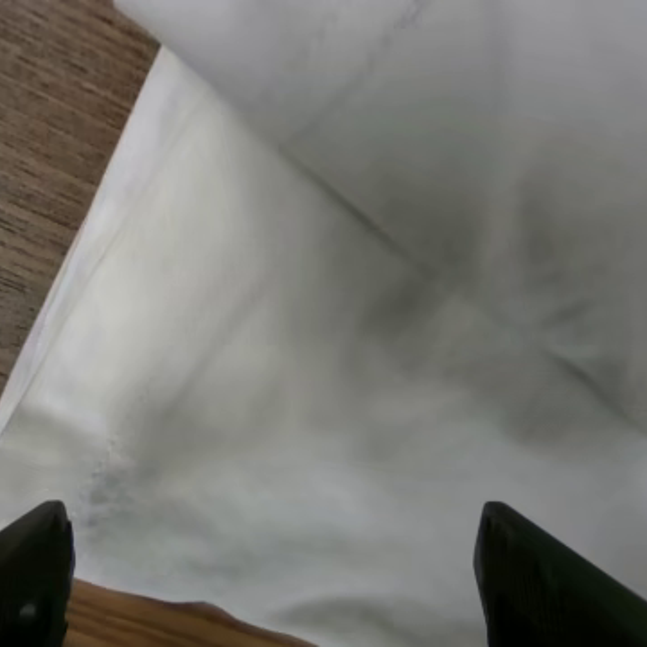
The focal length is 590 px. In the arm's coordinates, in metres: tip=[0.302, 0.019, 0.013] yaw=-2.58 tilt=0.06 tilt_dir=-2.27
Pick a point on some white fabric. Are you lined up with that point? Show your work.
White fabric: at (399, 338)
Spot straight below the gripper: (268, 436)
Offset right in the picture ≈ 0.024 m
Offset up in the picture ≈ 0.021 m
Picture right, in the arm's axes = (cos(yaw), sin(yaw)) = (cos(-2.58), sin(-2.58)) = (-0.846, -0.533)
Picture up, in the arm's axes = (-sin(yaw), cos(yaw)) = (0.533, -0.846)
Move = offset right × picture right + offset up × picture up = 0.024 × (-0.846, -0.533) + 0.021 × (0.533, -0.846) = (-0.009, -0.031) m
New position = tip + move = (0.302, 0.019) + (-0.009, -0.031) = (0.293, -0.012) m
Distance to move = √((-0.009)² + (-0.031)²) = 0.032 m
Lined up (within 0.02 m)? 0.032 ≥ 0.02, so no
